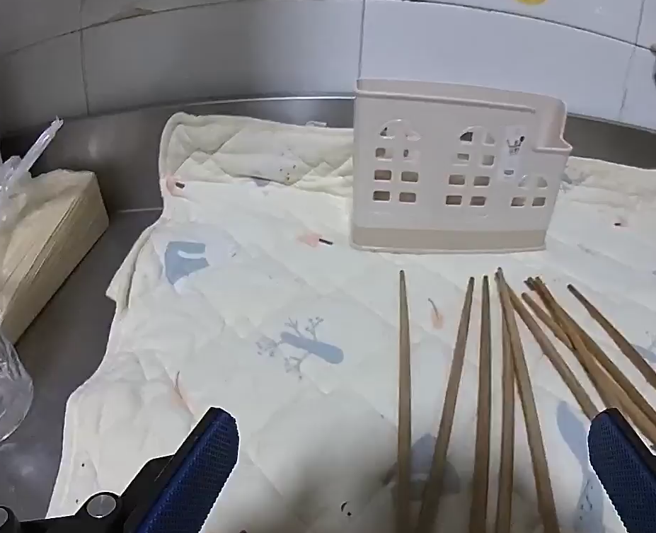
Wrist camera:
Q: Between the spot at pixel x=536, y=374 and the plastic-wrapped pack at x=42, y=229, how far is it? (Unit: centimetres)
A: 43.9
Q: Say the depth of the plastic-wrapped pack at x=42, y=229. (Unit: centimetres)
A: 35.3
Q: Checking: how far is the cream plastic utensil holder at x=457, y=176 from the cream quilted cloth at x=282, y=272? (Unit: centimetres)
A: 16.4
Q: What's the straight distance from the spot at pixel x=480, y=136 over to the spot at pixel x=582, y=68? (Unit: centimetres)
A: 23.4
